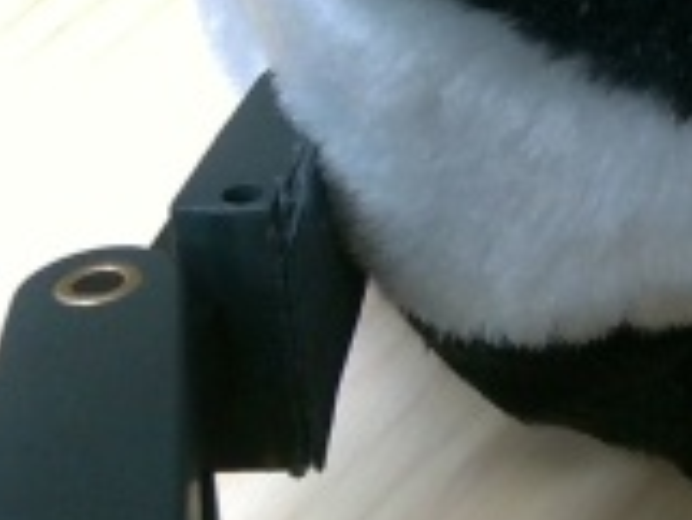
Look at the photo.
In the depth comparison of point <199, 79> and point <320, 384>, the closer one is point <320, 384>.
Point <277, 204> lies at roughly 8 centimeters from the camera.
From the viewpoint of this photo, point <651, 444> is 12 centimeters away.
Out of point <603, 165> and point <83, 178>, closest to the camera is point <603, 165>.
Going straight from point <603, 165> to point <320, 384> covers 4 centimeters.
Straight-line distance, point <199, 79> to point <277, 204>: 9 centimeters.
